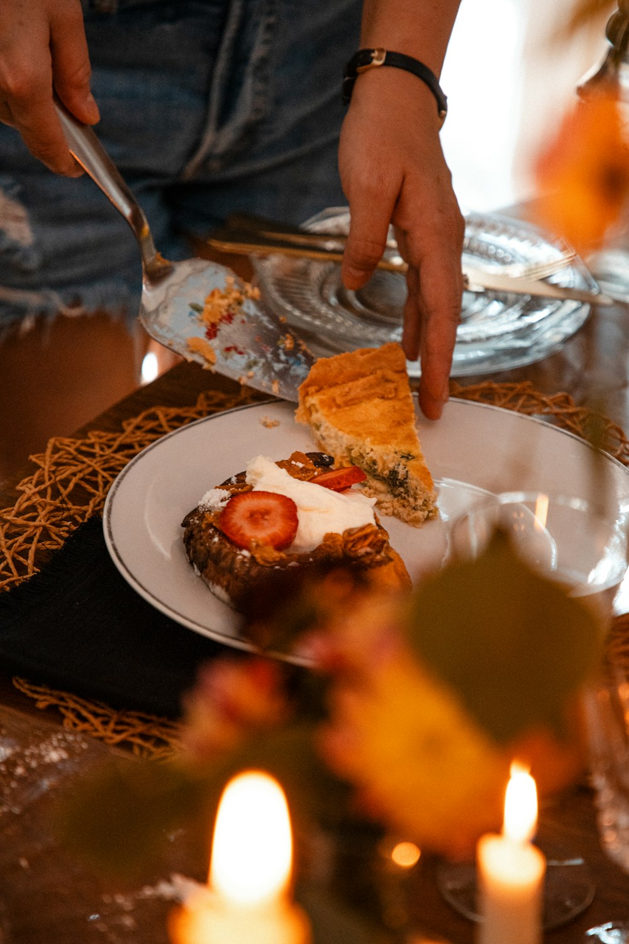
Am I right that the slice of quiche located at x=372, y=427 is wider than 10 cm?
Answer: Nope.
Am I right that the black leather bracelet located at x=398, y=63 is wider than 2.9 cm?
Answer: Yep.
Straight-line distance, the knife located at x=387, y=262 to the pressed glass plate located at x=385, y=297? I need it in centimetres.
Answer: Approximately 2 cm.
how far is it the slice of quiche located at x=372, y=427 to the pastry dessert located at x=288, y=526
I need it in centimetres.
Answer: Approximately 13 cm.
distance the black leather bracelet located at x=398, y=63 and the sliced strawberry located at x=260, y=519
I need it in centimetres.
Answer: Approximately 28 cm.
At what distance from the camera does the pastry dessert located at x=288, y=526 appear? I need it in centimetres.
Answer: Approximately 58 cm.
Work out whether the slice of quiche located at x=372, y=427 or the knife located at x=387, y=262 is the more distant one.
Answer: The knife.
